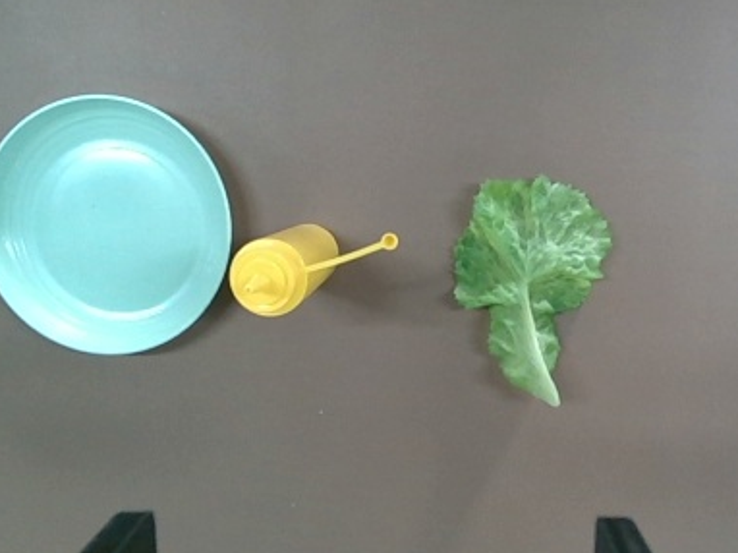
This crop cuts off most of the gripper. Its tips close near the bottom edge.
What is the separation between the fingertips and the yellow squeeze bottle? Answer in cm. Roughly is fine. Write numbers in words.

thirty centimetres

What is the separation between the fingertips and the lettuce? Answer in cm. Roughly is fine. Write numbers in words.

forty-two centimetres

